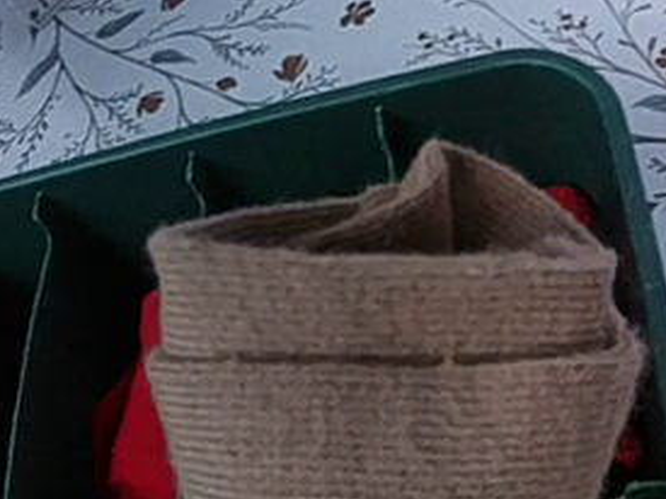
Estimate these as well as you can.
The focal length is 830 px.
1. Is the spot at [182, 207] set back farther from the camera than the spot at [231, 400]? Return a boolean.
true
2. Determine whether the spot at [485, 262] or the spot at [509, 245] is closer to the camera. Use a full sentence.
Between the spot at [509, 245] and the spot at [485, 262], the nearer to the camera turns out to be the spot at [485, 262].
3. So how far is the spot at [182, 207] from the spot at [231, 400]? Use a full sentence.
A straight line from the spot at [182, 207] to the spot at [231, 400] would be 8 inches long.
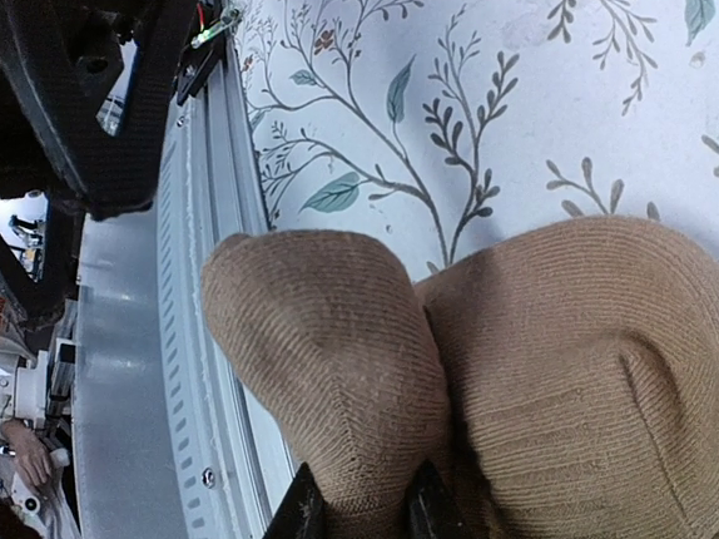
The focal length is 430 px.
4. Is the spot at [437, 21] set back farther from the camera than the spot at [234, 490]? Return a boolean.
false
5. Determine whether the spot at [53, 47] or the spot at [298, 13] is closer to the camera. Use a full sentence.
Between the spot at [298, 13] and the spot at [53, 47], the nearer to the camera turns out to be the spot at [53, 47].
6. So how far is the spot at [234, 490] from the spot at [456, 255]? Use a full sentence.
A straight line from the spot at [234, 490] to the spot at [456, 255] would be 6 inches long.
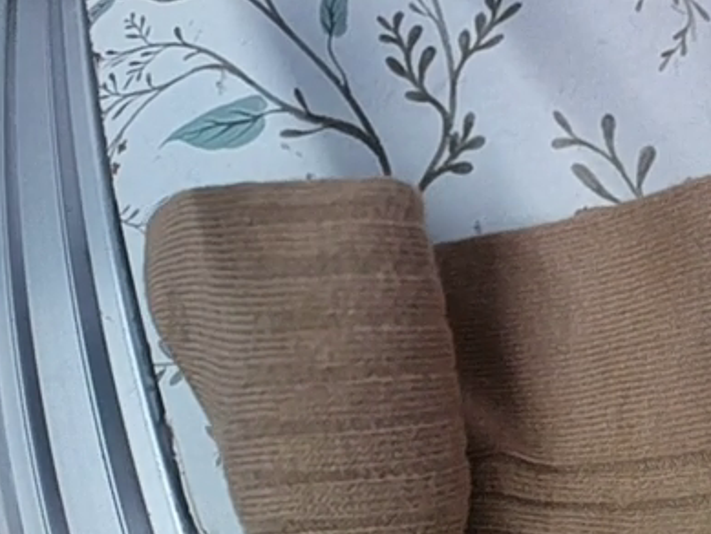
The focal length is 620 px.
7. Is the spot at [512, 106] set back farther from the camera than the spot at [545, 509]? Return a boolean.
true
8. Determine whether the spot at [664, 406] or the spot at [624, 141] is closer to the camera. Use a full sentence.
Between the spot at [624, 141] and the spot at [664, 406], the nearer to the camera turns out to be the spot at [664, 406].
9. So how far is the spot at [116, 92] from the spot at [465, 213]? Use a full sentence.
A straight line from the spot at [116, 92] to the spot at [465, 213] would be 5 inches long.
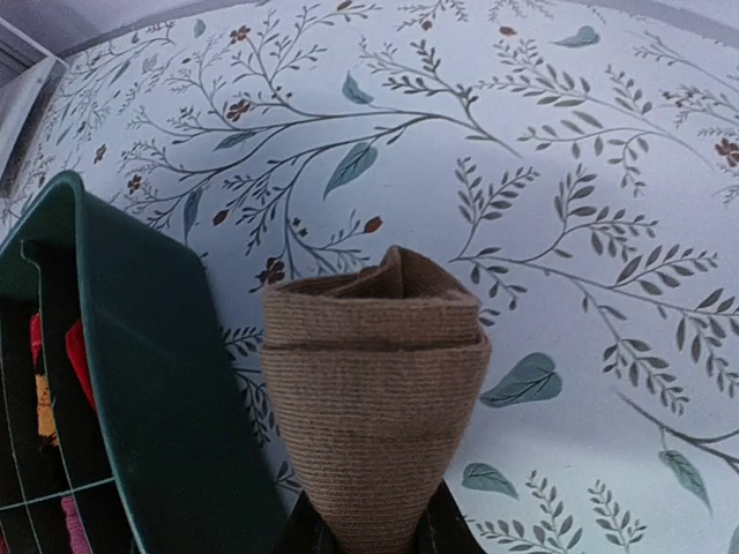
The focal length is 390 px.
10. Is the spot at [411, 306] set back farther from the camera than the spot at [607, 499]? Return a boolean.
false
11. Determine whether the spot at [204, 193] or the spot at [686, 207] is closer to the camera. Use a full sentence.
Between the spot at [686, 207] and the spot at [204, 193], the nearer to the camera turns out to be the spot at [686, 207].
12. So how far is the spot at [686, 207] from the spot at [221, 218]? Use a full sentence.
A straight line from the spot at [686, 207] to the spot at [221, 218] would be 9 inches long.
